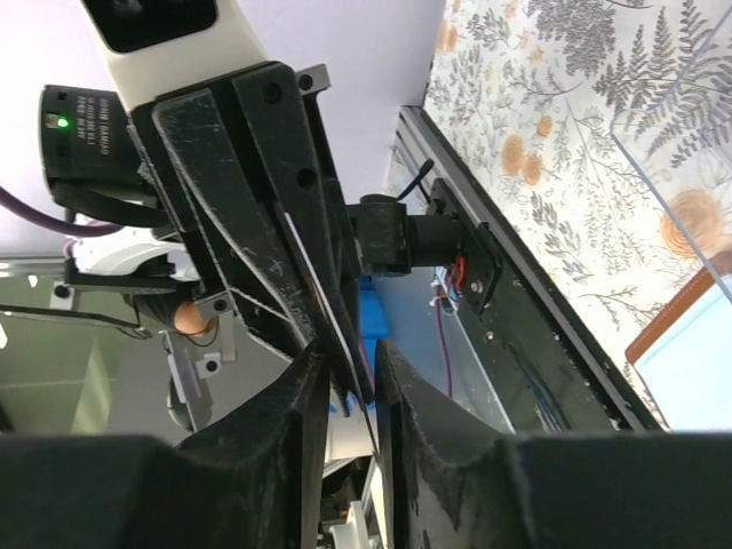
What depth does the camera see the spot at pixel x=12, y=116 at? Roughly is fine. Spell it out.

Twenty-seven inches.

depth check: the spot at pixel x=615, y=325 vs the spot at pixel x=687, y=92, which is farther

The spot at pixel x=615, y=325.

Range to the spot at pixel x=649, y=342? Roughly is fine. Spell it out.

Thirteen inches.

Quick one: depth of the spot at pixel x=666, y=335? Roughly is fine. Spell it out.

Thirteen inches.

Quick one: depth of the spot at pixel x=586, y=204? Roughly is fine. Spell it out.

Fifteen inches.

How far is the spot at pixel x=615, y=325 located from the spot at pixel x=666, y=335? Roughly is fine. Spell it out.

Two inches.

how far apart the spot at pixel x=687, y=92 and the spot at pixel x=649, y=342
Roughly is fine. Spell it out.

Six inches.

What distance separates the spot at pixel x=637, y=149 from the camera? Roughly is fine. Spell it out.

Thirteen inches.

